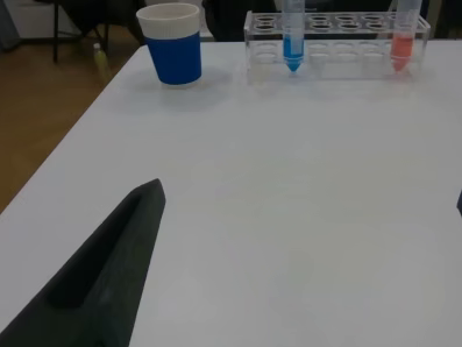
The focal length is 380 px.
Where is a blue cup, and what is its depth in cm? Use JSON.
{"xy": [168, 21], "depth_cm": 43.9}
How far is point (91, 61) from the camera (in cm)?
247.7
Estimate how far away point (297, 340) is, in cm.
23.9
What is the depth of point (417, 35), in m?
0.510
